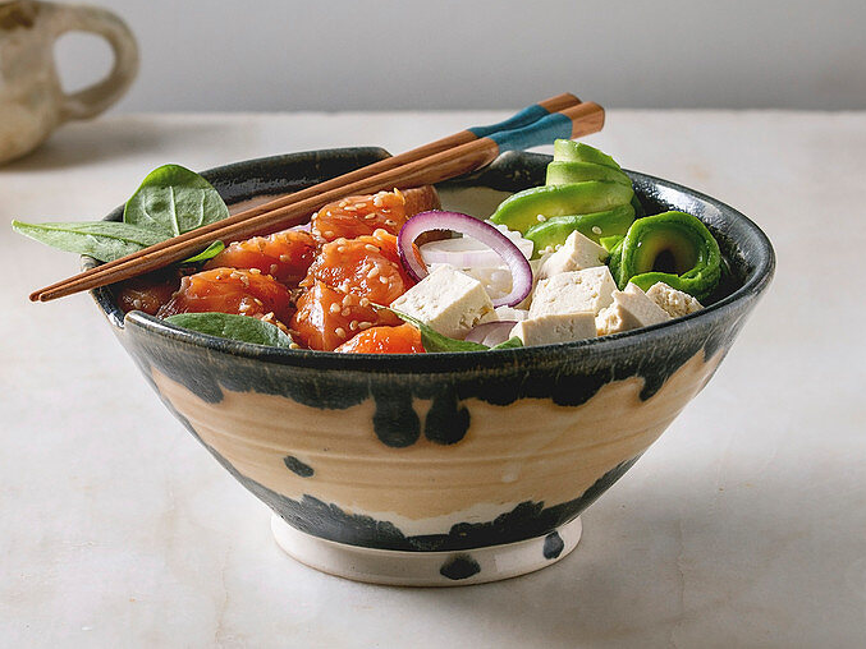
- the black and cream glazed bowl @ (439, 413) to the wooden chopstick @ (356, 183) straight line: 137 mm
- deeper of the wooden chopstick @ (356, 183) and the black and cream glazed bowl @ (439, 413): the wooden chopstick
